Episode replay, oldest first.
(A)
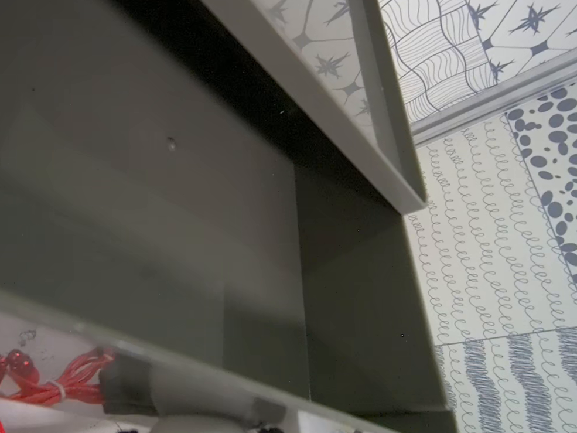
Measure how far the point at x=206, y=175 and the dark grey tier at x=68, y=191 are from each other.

around 6.4 cm

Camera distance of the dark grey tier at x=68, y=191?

around 10.4 cm

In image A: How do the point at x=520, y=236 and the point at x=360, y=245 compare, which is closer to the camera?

the point at x=360, y=245

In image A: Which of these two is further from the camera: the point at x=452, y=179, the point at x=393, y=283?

the point at x=452, y=179

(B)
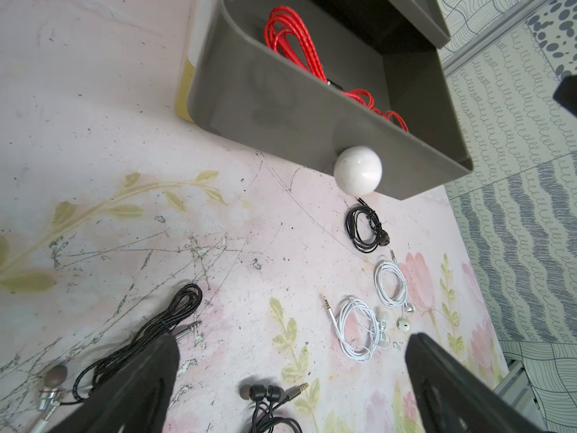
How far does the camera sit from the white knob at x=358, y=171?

around 14.0 cm

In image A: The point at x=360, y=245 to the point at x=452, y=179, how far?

around 61.4 cm

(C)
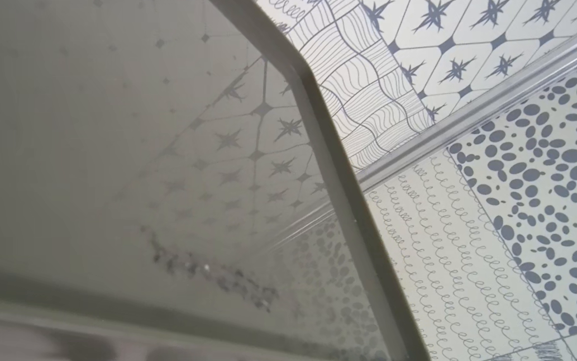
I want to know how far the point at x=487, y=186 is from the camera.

around 68.2 cm

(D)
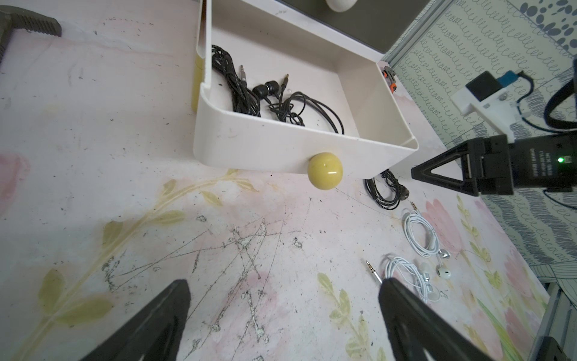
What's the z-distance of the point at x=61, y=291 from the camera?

around 14.4 cm

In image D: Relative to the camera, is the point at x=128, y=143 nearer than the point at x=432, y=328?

nope

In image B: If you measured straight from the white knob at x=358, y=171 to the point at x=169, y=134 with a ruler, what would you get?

around 22.9 cm

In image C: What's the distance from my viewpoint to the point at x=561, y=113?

around 66.1 cm

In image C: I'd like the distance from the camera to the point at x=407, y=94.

around 62.0 cm

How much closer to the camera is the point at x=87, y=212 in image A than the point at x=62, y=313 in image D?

3.2 cm

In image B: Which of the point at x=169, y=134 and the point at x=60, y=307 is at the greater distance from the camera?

the point at x=169, y=134

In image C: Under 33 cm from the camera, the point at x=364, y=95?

nope

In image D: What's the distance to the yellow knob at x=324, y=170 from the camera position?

around 15.7 cm

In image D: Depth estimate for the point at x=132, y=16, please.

around 29.1 cm

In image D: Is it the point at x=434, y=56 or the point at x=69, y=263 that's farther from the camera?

the point at x=434, y=56

